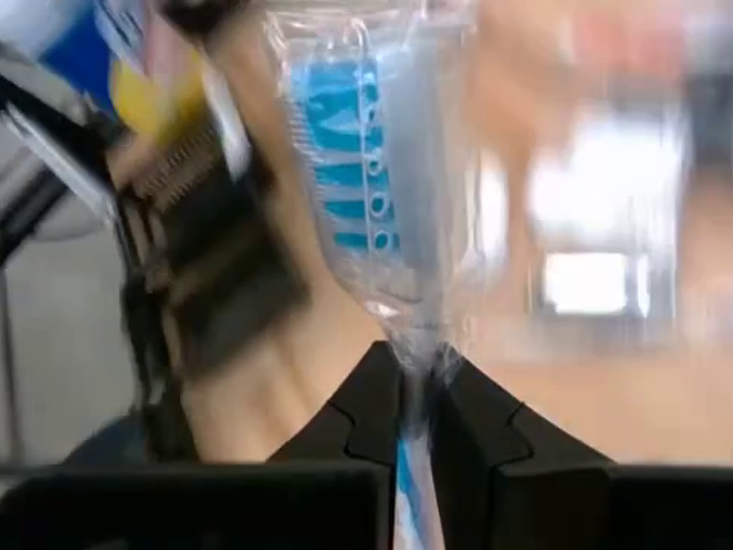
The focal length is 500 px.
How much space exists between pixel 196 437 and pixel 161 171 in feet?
0.867

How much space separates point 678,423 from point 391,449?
245 mm

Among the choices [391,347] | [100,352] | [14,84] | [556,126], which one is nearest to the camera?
[391,347]

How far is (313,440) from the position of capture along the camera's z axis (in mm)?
64

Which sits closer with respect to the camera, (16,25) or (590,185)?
(590,185)

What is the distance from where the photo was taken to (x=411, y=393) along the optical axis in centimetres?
9.3

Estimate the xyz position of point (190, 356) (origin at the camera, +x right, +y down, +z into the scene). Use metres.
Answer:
(-0.150, 0.069, 0.420)

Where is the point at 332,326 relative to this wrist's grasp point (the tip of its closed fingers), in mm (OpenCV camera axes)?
(-35, 19, 258)

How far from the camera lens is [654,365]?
259mm

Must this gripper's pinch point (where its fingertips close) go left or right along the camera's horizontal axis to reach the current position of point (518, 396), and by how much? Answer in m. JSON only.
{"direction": "right", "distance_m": 0.078}

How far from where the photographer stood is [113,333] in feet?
6.192

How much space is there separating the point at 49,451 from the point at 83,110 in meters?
1.768

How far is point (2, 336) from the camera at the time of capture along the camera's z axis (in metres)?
2.281

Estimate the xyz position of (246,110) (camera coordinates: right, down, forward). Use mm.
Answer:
(-121, -165, 499)

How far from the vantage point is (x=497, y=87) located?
36.2 cm

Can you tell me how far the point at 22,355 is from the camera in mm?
2158

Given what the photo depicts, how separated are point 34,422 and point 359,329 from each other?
2.154m

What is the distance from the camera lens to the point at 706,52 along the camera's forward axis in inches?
11.47

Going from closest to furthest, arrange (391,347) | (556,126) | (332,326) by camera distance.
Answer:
(391,347) < (556,126) < (332,326)

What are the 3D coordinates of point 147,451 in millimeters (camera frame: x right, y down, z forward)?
(-155, 124, 347)

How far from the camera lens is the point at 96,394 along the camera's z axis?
1825mm

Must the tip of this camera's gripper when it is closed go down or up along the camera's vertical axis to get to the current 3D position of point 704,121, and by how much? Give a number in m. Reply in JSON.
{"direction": "up", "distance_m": 0.107}

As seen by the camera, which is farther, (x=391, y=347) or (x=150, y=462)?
(x=150, y=462)

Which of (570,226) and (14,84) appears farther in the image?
(14,84)

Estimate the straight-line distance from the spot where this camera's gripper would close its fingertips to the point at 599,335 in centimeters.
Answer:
20.0

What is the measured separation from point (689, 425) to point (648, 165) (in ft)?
0.463
